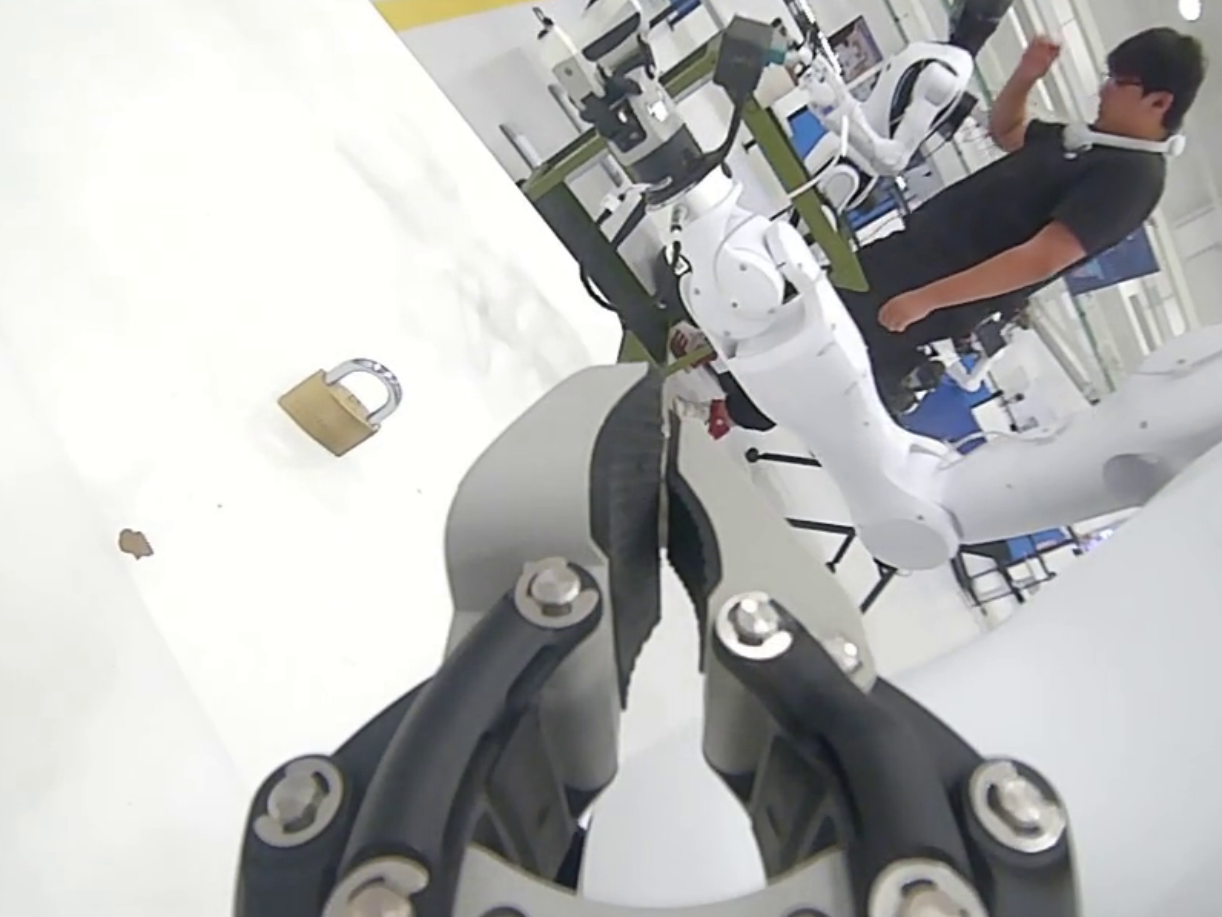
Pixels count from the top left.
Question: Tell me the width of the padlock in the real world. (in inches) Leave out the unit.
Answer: 1.7

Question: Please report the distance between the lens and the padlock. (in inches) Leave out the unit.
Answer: 15.4

